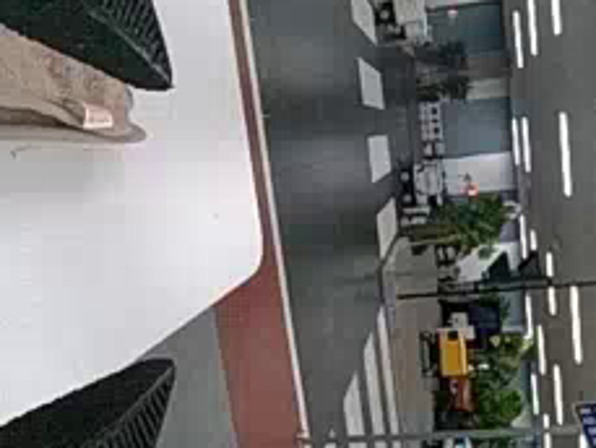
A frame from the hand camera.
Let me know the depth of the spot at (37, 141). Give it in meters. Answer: approximately 0.325 m
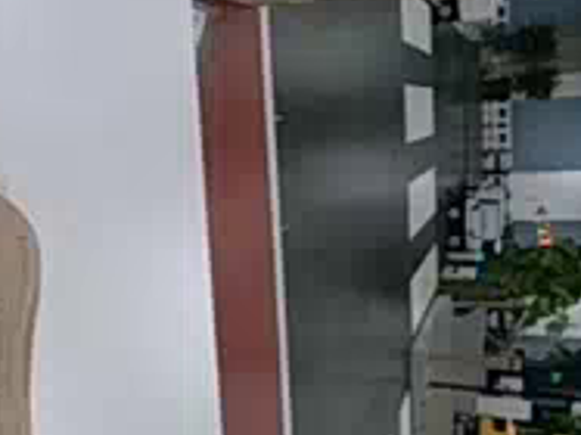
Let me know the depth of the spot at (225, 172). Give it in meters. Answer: approximately 2.761 m
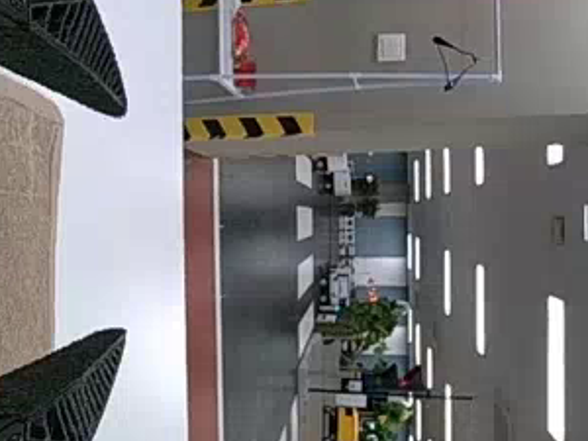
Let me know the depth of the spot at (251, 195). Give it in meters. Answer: approximately 4.132 m
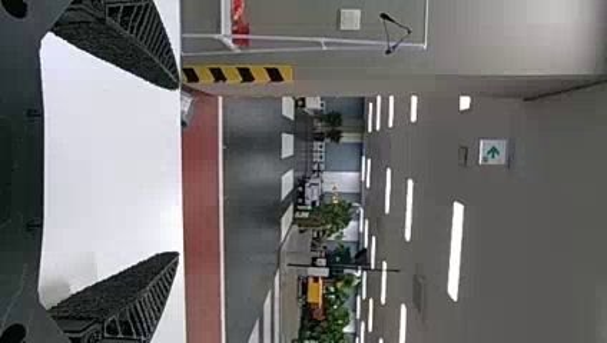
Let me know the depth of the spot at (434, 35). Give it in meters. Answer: approximately 1.868 m
